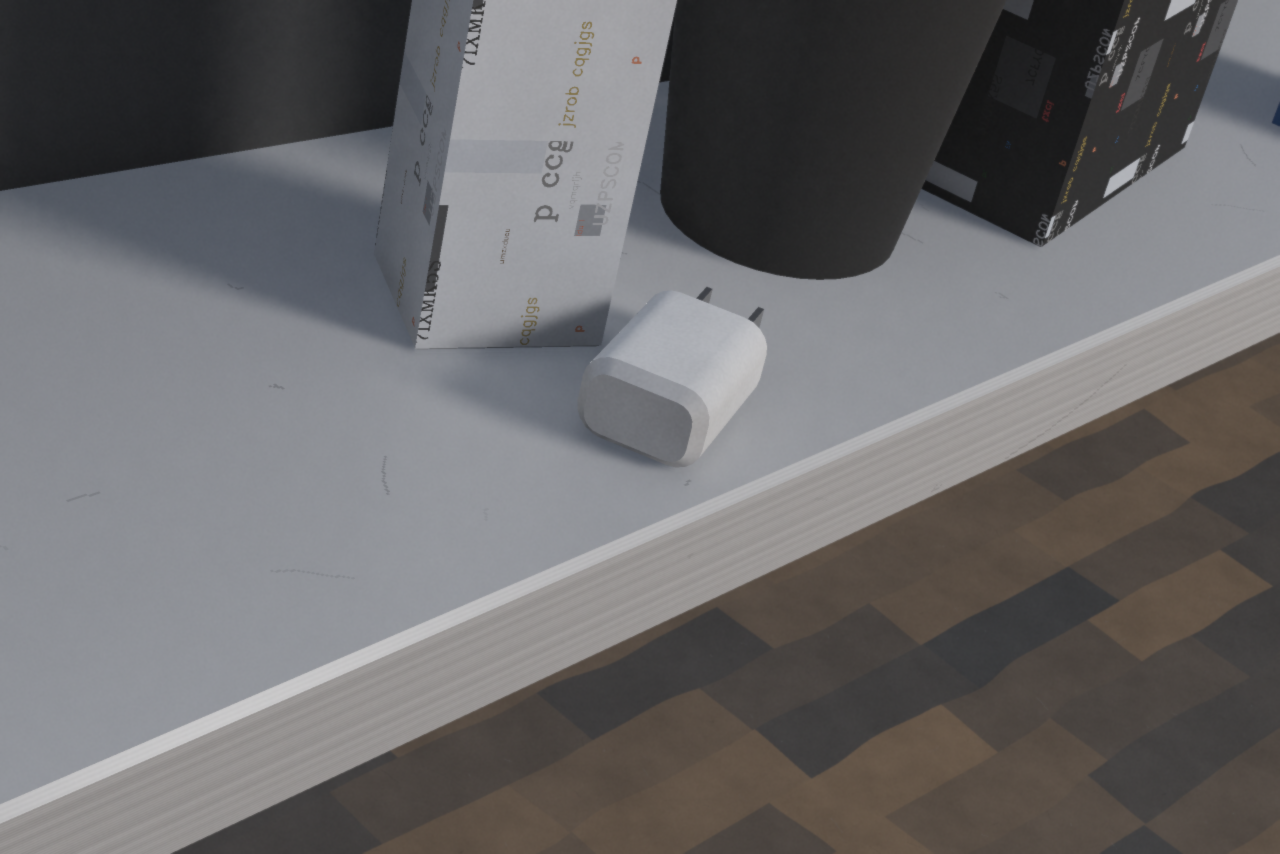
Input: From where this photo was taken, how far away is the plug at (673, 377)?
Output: 19.1in
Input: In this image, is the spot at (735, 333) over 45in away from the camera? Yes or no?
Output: no
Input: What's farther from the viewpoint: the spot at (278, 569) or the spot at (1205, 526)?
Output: the spot at (1205, 526)
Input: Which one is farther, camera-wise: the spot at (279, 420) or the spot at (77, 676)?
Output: the spot at (279, 420)
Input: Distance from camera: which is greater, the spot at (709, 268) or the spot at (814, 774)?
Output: the spot at (814, 774)
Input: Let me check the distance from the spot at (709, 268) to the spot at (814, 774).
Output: 46.2in
